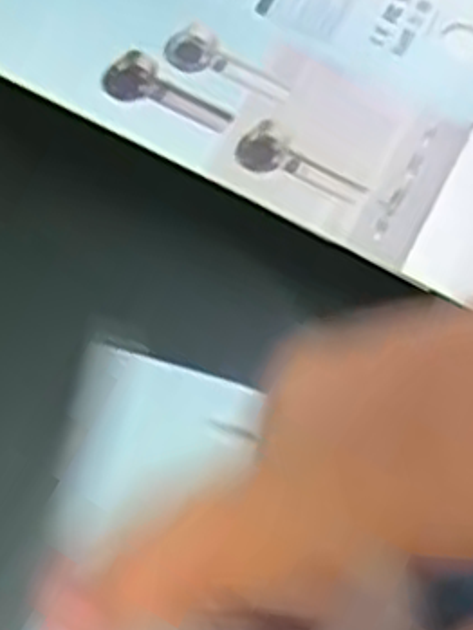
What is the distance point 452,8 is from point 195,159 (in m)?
0.11

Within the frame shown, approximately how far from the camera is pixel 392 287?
0.36 metres

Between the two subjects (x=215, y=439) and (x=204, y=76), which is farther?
(x=204, y=76)

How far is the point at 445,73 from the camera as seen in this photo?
0.38 meters

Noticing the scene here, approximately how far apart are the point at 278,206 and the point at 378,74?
6.0cm

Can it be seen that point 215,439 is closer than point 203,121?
Yes

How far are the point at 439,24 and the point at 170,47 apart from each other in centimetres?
9.3

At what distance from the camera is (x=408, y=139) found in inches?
14.45

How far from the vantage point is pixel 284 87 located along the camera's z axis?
369mm

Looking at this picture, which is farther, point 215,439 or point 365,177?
point 365,177

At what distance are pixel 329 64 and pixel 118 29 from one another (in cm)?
7.2

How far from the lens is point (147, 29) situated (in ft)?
1.23

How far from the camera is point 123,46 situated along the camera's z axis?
1.229ft

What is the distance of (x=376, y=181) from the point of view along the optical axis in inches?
14.11

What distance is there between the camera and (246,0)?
382mm

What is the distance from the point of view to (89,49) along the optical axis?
1.229 ft

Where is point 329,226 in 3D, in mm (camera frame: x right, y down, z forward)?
(30, -28, 354)

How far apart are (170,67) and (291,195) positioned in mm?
61

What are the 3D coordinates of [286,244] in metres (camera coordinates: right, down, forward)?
(0.016, -0.023, 0.368)

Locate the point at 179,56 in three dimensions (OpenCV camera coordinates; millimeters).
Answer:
(-19, -86, 373)

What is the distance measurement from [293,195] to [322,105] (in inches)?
1.36
